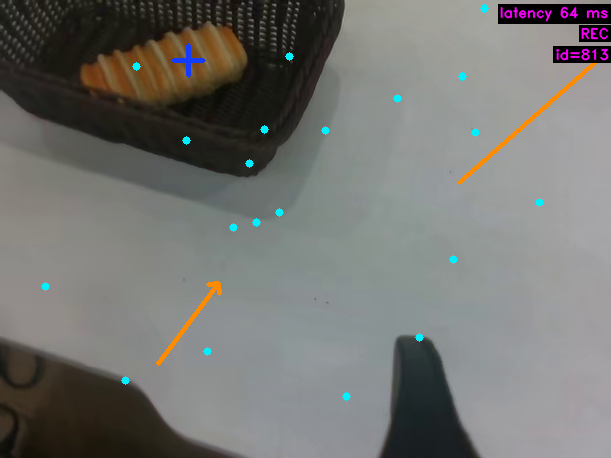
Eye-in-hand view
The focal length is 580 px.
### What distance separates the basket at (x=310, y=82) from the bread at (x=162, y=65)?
Close to 13.2 cm.

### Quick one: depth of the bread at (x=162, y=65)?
About 49.5 cm.

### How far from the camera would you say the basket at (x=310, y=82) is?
It's about 46.0 cm away.

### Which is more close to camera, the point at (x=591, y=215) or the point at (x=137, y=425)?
The point at (x=137, y=425) is in front.

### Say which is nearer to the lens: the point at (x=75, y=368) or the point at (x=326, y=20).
The point at (x=75, y=368) is closer.

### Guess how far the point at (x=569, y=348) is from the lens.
Its depth is about 44.9 cm.

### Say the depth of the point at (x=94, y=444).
39.6 cm or so.

